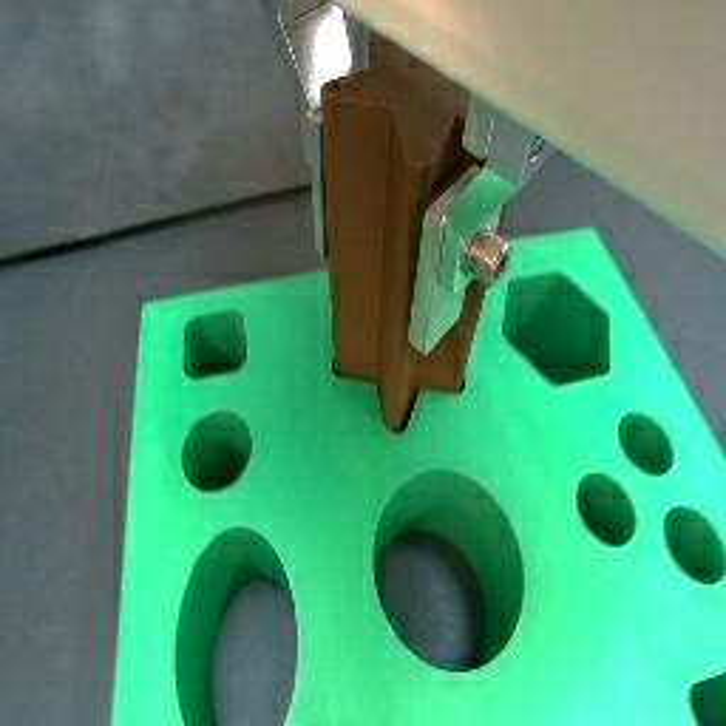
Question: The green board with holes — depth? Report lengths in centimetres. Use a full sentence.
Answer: The range from the camera to the green board with holes is 17.3 centimeters.

